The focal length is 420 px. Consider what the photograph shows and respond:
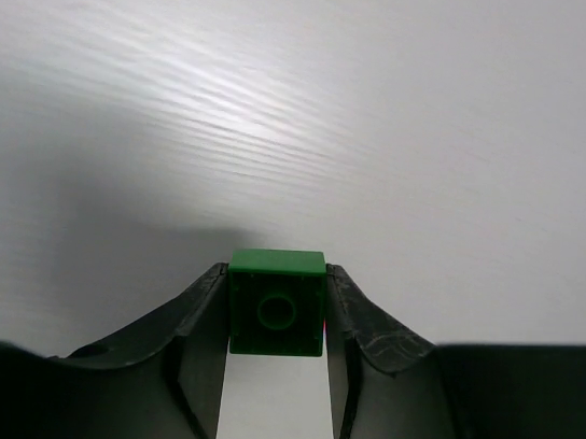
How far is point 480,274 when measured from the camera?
0.257m

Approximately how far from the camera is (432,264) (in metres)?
0.242

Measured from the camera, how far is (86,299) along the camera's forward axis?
177mm

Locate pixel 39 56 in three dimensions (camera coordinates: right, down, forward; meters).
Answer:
(-0.092, -0.059, 0.153)

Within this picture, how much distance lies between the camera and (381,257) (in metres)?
0.228

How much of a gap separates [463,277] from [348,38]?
153mm

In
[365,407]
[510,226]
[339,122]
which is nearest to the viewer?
[365,407]

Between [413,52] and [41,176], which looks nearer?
[41,176]

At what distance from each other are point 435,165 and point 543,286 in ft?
0.429

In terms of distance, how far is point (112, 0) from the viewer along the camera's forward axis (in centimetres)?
15.7

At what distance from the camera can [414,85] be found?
0.694 ft

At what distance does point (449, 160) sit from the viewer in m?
0.230

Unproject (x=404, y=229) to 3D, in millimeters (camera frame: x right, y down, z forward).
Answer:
(60, 6, 229)

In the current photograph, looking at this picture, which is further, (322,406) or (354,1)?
(322,406)

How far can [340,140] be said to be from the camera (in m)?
0.204

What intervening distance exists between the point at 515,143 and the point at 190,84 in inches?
7.31

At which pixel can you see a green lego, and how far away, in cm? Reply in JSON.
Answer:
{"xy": [275, 311], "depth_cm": 13.6}

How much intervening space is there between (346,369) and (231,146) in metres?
0.125
